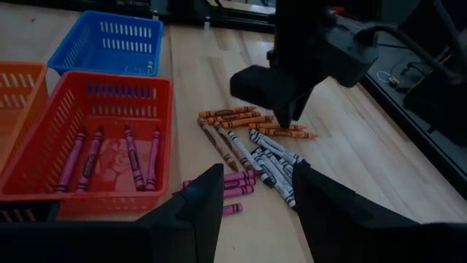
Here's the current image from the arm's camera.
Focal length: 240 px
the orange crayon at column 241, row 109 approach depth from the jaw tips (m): 0.242
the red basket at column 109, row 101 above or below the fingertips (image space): above
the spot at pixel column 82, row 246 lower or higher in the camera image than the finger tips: lower
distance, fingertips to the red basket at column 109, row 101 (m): 0.240
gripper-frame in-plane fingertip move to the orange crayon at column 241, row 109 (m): left: 0.005, down: 0.035
